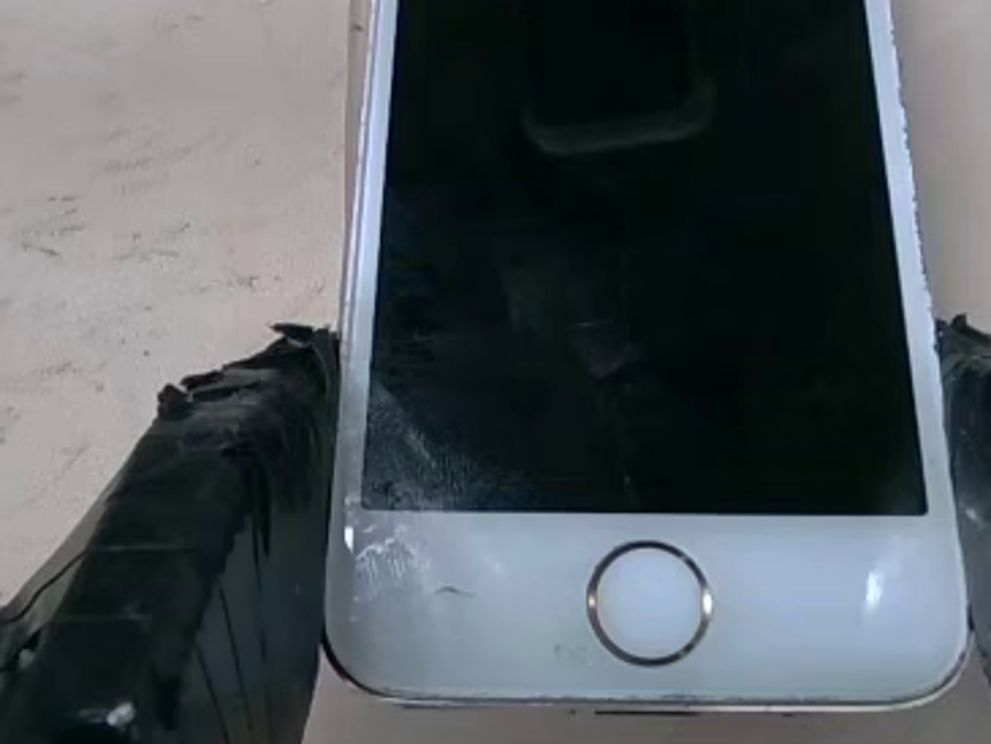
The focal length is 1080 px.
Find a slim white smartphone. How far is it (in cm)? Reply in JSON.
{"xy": [642, 446], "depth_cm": 9.6}
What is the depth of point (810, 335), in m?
0.100
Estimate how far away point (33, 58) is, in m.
0.122
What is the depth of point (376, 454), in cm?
9.6
